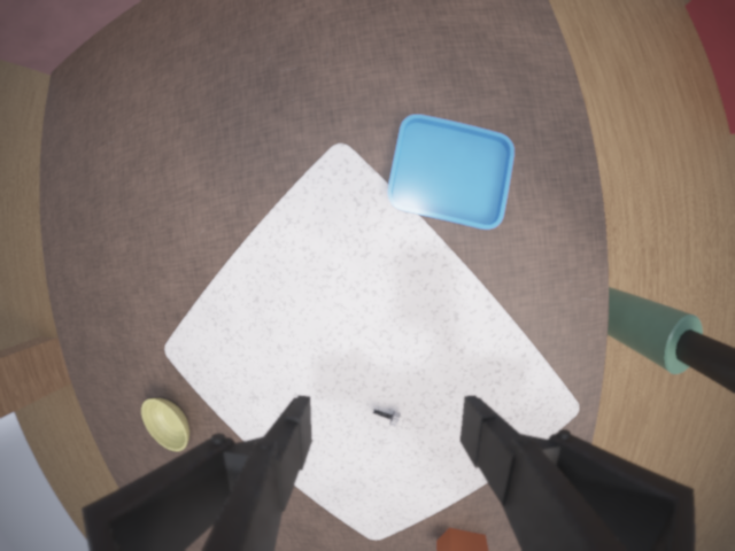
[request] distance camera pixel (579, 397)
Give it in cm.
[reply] I'd estimate 34.5 cm.
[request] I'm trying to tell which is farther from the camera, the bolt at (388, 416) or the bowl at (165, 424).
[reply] the bowl
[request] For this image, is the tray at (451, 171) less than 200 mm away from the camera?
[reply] Nope
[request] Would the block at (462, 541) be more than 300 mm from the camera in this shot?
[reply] Yep
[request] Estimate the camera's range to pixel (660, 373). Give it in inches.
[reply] 41.8 in from the camera.
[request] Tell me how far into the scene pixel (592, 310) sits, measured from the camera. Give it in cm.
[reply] About 33.0 cm.
